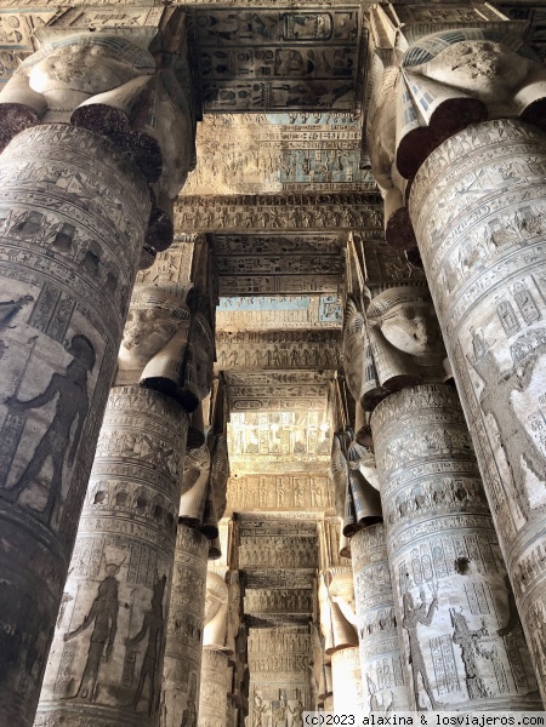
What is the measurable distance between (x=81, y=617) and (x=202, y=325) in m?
2.92

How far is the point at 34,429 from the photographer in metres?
2.56

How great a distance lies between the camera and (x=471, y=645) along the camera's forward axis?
4.19 m

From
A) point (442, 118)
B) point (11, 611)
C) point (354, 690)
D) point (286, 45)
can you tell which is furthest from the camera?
point (354, 690)

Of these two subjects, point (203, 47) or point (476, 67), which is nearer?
point (476, 67)

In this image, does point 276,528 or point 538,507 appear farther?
point 276,528

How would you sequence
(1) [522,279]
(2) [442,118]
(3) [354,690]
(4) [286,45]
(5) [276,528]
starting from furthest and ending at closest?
(5) [276,528]
(3) [354,690]
(4) [286,45]
(2) [442,118]
(1) [522,279]

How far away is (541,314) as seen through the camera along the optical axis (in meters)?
2.74

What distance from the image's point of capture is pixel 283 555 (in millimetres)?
12883

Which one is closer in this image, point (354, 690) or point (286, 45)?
point (286, 45)

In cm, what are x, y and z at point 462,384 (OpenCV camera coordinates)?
(90, 10, 312)

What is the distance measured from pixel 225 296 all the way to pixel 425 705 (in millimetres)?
5237

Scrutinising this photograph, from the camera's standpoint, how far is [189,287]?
653 cm

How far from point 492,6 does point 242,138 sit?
348 centimetres

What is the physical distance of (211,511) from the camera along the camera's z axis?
24.0 feet

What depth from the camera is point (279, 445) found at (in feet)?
39.1

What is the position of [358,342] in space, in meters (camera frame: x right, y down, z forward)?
(0.81, -0.20, 6.28)

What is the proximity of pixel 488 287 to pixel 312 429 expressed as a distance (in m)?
8.70

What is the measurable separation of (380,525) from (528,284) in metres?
4.71

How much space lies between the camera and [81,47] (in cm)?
424

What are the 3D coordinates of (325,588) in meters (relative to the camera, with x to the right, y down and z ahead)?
(0.83, 3.54, 10.38)

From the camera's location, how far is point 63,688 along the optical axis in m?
4.15

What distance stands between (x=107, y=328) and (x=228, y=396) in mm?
6616
